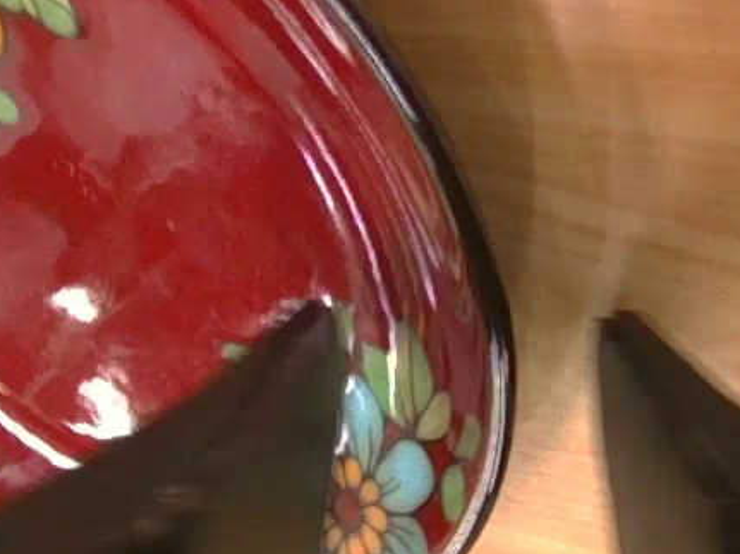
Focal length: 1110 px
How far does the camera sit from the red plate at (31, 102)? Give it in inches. ~6.6 inches
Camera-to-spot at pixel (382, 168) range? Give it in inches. ~5.3 inches
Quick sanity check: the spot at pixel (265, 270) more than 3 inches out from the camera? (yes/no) yes
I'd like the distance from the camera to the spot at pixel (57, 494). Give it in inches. ~3.5 inches
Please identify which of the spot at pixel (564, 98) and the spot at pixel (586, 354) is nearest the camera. the spot at pixel (564, 98)
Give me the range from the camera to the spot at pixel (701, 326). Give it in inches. ~5.7 inches
